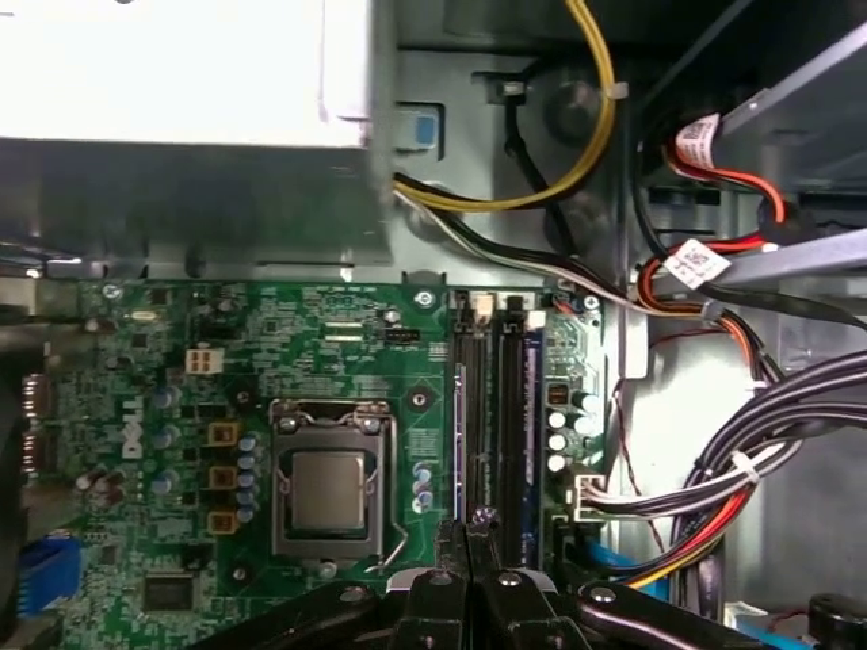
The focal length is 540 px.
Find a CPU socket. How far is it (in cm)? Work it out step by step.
Pixel: (329, 486)
Endpoints: (332, 402), (332, 558)
Apparent size = 558 - 402 = 156 px
Real size ≈ 6.5 cm
Depth = focal length · real size / apparent size = 540 · 6.5 / 156 = 22.5 cm
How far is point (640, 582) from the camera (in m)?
0.19
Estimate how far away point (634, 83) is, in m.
0.24
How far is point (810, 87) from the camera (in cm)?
14.4
